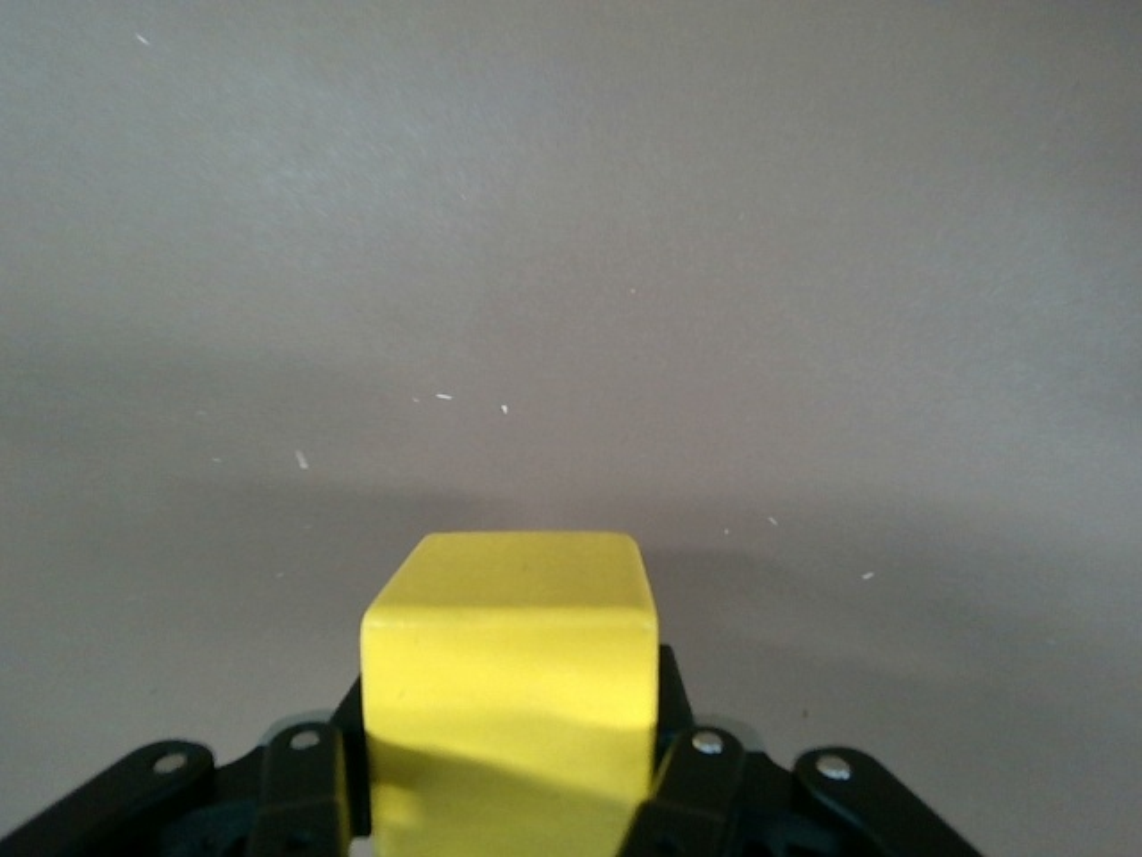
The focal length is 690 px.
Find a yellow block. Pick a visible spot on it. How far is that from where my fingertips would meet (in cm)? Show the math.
Where the fingertips would meet: at (530, 682), depth ≈ 16.4 cm
Yellow block: at (509, 643), depth ≈ 11.7 cm
Ahead = object depth - fingertip depth = 11.7 - 16.4 = -4.7 cm
Right of the fingertips ≈ 0.0 cm
Down from the fingertips ≈ -2.4 cm
Straight-line distance = √(ahead² + right² + down²) = √((-4.7)² + 0.0² + (-2.4)²) = 5.3 cm
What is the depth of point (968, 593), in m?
0.221
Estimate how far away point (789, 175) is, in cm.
20.9
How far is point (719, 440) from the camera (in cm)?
22.0
